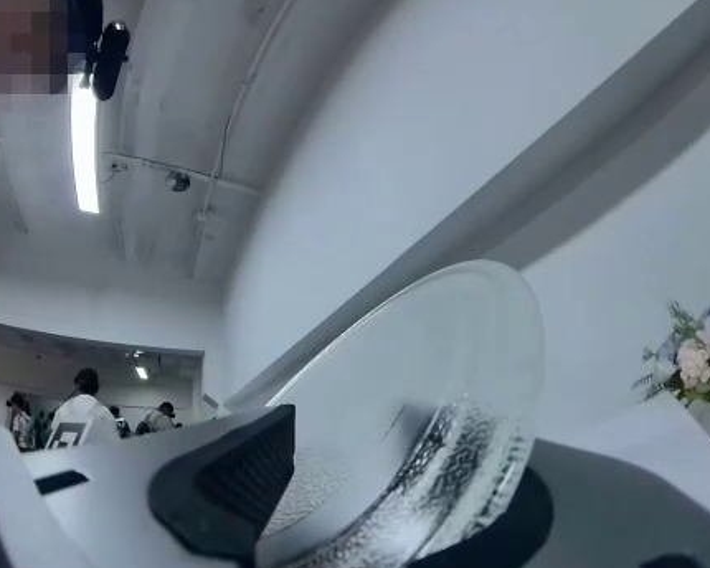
Q1. Which is further into the scene, point <261, 265> or point <349, 286>?
A1. It would be point <261, 265>.

Q2. Which is further into the scene, point <321, 203> or point <479, 101>?
A2. It would be point <321, 203>.

Q3. Which is further into the scene, point <383, 106> or point <304, 194>?
A3. It would be point <304, 194>.

Q4. So how far away from us is point <411, 258> in this picture?
A4. 69.2 centimetres or so.

Q5. What is the direct line distance between point <304, 194> and point <411, 258>?
A5. That's roughly 86.4 centimetres.

